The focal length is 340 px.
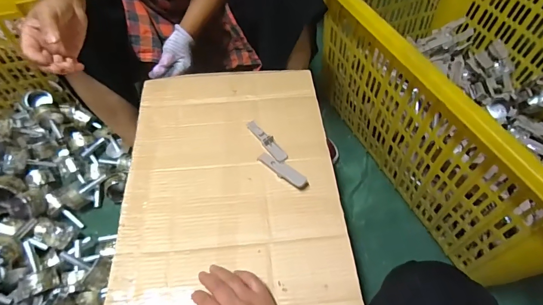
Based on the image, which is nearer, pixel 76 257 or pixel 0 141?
pixel 76 257

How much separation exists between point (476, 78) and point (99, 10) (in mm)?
1031

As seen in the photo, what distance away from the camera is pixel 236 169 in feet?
1.894

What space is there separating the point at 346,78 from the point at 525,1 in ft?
1.780

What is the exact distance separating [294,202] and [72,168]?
0.626m

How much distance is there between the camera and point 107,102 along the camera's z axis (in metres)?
0.744

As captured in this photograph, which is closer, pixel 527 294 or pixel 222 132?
pixel 222 132

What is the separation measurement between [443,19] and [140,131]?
1062 mm

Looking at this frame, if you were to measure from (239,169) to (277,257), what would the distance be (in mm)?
163

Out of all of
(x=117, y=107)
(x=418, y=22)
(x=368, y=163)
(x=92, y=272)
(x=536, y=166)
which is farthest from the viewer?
(x=418, y=22)

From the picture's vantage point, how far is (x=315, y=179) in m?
0.568

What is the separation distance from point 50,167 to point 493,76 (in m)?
1.232

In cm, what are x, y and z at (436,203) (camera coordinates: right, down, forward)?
(36.2, 11.3, 74.6)

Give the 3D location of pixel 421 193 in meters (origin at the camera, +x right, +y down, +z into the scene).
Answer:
(0.347, 0.095, 0.784)

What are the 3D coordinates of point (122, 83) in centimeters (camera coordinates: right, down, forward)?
(-33.3, -15.5, 76.1)

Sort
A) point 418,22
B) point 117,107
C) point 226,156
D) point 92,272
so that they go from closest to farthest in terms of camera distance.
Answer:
1. point 226,156
2. point 92,272
3. point 117,107
4. point 418,22

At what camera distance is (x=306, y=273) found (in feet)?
1.589

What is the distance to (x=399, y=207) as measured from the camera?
0.850 m

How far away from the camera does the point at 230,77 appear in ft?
2.348

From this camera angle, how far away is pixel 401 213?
839mm

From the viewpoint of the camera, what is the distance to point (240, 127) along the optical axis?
2.074ft

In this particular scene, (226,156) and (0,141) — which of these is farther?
(0,141)

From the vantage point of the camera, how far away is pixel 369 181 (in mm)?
905
